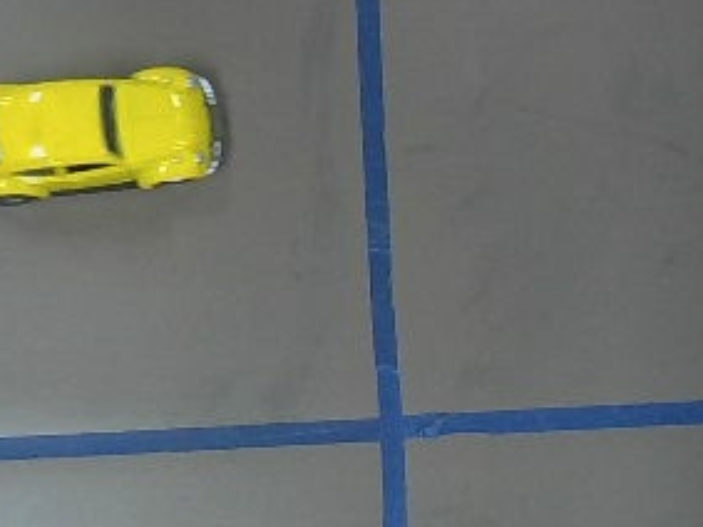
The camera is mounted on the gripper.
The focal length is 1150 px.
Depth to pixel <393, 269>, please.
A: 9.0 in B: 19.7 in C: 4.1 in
B
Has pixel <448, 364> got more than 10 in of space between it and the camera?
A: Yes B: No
A
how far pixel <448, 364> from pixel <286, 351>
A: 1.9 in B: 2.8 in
B
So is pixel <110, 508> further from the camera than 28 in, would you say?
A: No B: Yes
A
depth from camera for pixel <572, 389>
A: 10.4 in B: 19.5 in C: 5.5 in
B
